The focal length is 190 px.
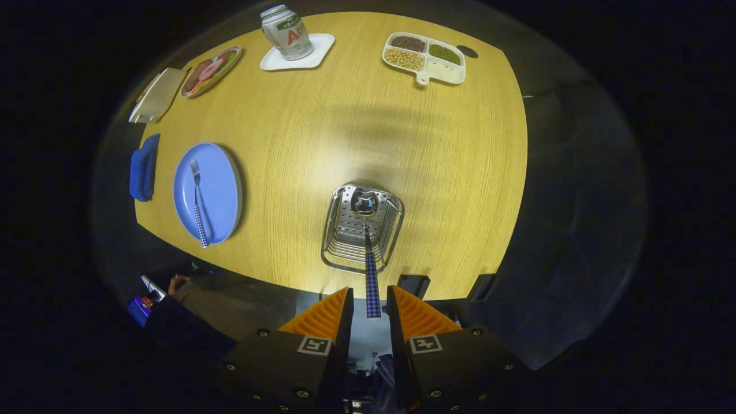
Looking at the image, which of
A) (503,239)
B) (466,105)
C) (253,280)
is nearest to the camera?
(466,105)

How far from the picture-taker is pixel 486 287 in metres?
0.309

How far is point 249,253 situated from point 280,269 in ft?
0.232

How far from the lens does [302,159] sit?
27.3cm

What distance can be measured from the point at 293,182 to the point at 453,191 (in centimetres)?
25.9

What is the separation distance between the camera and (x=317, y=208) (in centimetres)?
28.9

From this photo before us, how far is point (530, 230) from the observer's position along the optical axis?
0.857ft

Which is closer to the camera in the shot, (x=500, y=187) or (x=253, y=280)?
(x=500, y=187)

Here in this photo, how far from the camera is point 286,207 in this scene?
0.285m

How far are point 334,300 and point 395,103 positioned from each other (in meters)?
0.315

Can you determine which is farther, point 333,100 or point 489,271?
point 489,271

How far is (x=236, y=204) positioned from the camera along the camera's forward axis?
24.6 centimetres

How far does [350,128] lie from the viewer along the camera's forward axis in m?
0.267

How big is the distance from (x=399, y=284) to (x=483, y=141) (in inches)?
13.18

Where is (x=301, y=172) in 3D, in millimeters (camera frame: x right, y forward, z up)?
(-104, 277, 62)

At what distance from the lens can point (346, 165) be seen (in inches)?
10.87

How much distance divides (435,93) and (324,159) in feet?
0.766

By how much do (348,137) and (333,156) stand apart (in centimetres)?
4.1

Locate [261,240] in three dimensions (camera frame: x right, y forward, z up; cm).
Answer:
(-19.1, 29.0, -6.8)

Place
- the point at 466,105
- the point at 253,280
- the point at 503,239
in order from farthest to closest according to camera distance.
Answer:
the point at 253,280, the point at 503,239, the point at 466,105

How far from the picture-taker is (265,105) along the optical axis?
247 millimetres

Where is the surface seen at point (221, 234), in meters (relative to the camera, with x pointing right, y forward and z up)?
(-0.276, 0.264, -0.056)

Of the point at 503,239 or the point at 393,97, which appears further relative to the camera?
the point at 503,239
